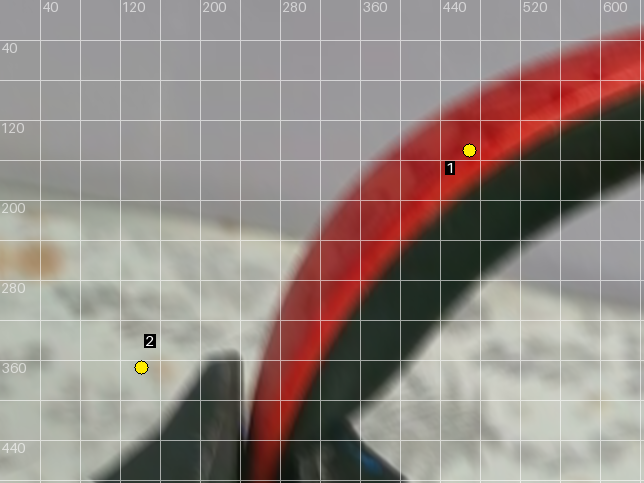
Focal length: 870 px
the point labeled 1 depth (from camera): 10.4 cm
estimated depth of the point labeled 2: 52.1 cm
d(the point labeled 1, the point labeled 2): 44.5 cm
